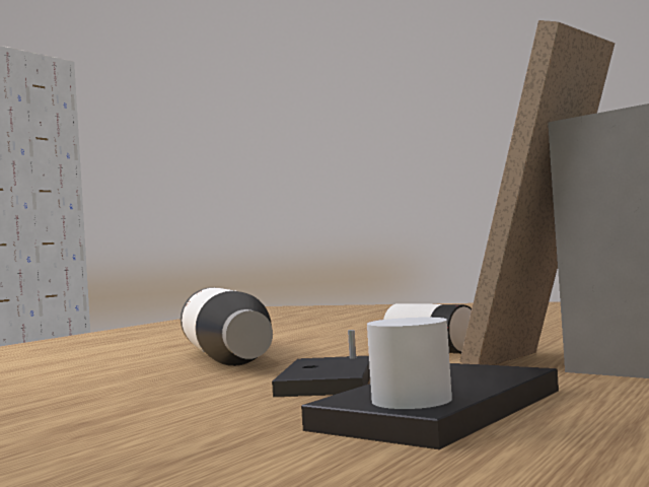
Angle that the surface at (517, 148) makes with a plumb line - 0°
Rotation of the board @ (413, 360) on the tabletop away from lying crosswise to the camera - 51°
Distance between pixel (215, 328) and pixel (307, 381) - 11.8 centimeters
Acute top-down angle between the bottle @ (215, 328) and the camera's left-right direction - 72°
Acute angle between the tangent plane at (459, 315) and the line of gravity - 1°
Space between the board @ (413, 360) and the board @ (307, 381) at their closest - 2.2 centimeters
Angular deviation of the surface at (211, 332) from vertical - 2°
